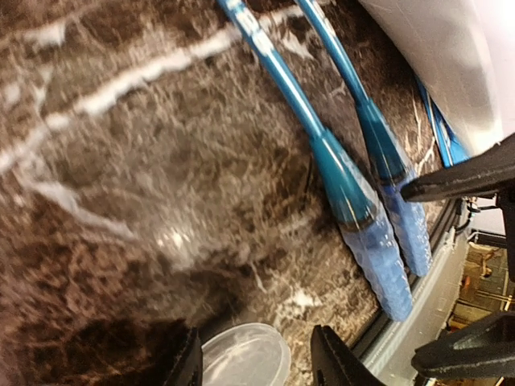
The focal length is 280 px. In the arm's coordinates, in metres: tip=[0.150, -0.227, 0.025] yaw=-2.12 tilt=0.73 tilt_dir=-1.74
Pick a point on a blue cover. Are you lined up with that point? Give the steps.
Blue cover: pixel (374, 248)
Spot straight below the gripper: (230, 320)
Gap right in the picture ~ 0.075 m
Gap up in the picture ~ 0.018 m
Picture right, in the arm's axes = (cos(yaw), sin(yaw)) = (cos(-2.12), sin(-2.12)) = (-0.522, -0.853)
Picture up, in the arm's axes = (-sin(yaw), cos(yaw)) = (0.853, -0.522)
Move = gap right * picture right + gap up * picture up = 0.075 * (-0.522, -0.853) + 0.018 * (0.853, -0.522) = (-0.024, -0.073) m
New position = tip + move = (0.150, -0.227) + (-0.024, -0.073) = (0.126, -0.300) m
Length of the move = sqrt((-0.024)**2 + (-0.073)**2) = 0.077 m
Lined up (within 0.02 m)? 0.077 >= 0.02, so no
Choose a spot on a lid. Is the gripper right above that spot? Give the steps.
Lid: pixel (249, 355)
Spot straight below the gripper: (230, 320)
Gap right in the picture ~ 0.009 m
Gap up in the picture ~ -0.025 m
Picture right, in the arm's axes = (cos(yaw), sin(yaw)) = (cos(-2.12), sin(-2.12)) = (-0.522, -0.853)
Picture up, in the arm's axes = (-sin(yaw), cos(yaw)) = (0.853, -0.522)
Move = gap right * picture right + gap up * picture up = 0.009 * (-0.522, -0.853) + (-0.025) * (0.853, -0.522) = (-0.026, 0.005) m
New position = tip + move = (0.150, -0.227) + (-0.026, 0.005) = (0.124, -0.222) m
Length of the move = sqrt((-0.026)**2 + 0.005**2) = 0.026 m
Lined up (within 0.02 m)? 0.026 >= 0.02, so no
